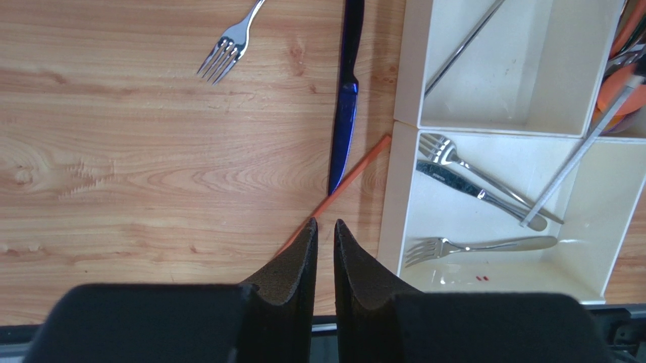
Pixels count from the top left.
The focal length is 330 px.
- range to the tray seen at (388, 204): 338 mm
- the orange chopstick seen at (350, 180) depth from viewpoint: 340 mm
- depth separation the point at (276, 266) to the blue-purple knife seen at (345, 114): 231 mm
- sensor-to-table seen at (114, 150) distance: 310 mm
- depth of the silver fork seen at (227, 47): 293 mm
- the point at (270, 229) camera depth: 351 mm
- distance camera to the point at (25, 73): 283 mm
